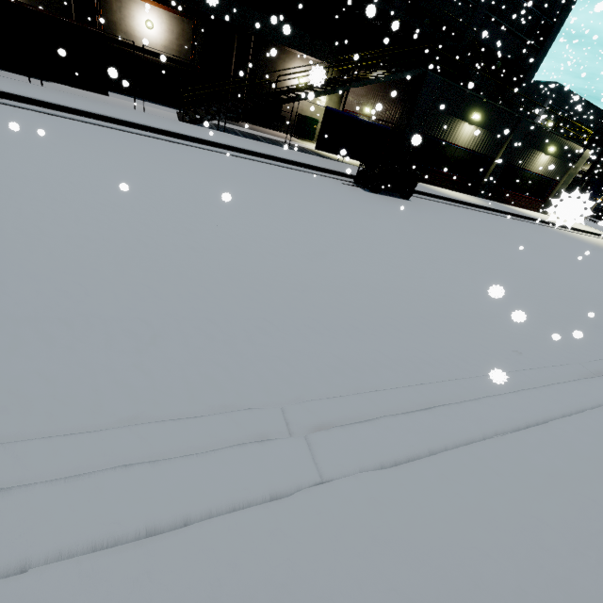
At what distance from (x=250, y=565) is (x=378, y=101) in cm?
2264

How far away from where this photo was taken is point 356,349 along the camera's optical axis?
3582mm

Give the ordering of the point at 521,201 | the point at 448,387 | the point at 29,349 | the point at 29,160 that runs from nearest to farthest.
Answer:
the point at 29,349, the point at 448,387, the point at 29,160, the point at 521,201

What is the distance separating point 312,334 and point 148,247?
2588 mm

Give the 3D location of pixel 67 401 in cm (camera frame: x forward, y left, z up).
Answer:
(216, 167, -72)

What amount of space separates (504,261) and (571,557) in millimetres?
8821

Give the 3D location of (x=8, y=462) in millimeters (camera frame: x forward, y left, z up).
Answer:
(1720, 1669, -916)

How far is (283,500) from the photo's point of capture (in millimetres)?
1770

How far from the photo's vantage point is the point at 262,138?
636 inches

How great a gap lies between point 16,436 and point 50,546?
944mm

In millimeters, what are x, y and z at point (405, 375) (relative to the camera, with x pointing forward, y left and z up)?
(3418, -1180, -838)

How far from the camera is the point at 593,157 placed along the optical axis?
12938mm

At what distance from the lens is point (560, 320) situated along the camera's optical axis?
246 inches

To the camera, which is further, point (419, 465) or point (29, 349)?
point (29, 349)

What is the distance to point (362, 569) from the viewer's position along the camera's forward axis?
5.23 feet

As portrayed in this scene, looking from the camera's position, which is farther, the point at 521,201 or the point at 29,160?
the point at 521,201

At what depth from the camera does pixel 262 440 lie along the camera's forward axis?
2.04 metres

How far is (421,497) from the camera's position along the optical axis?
6.57ft

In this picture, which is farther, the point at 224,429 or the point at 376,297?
the point at 376,297

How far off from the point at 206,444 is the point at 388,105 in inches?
828

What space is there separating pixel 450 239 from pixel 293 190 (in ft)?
16.9

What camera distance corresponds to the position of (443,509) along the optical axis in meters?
1.99

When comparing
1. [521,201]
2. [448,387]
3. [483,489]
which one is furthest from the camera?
[521,201]
